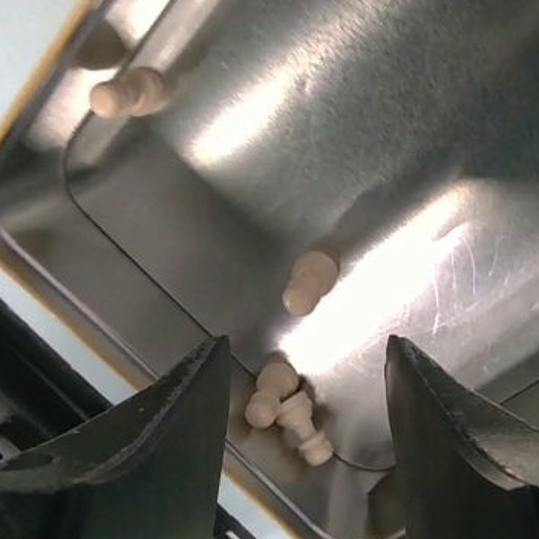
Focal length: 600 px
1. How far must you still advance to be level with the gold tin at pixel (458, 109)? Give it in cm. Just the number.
7.6
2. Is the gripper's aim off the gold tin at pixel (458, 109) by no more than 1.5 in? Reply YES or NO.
NO
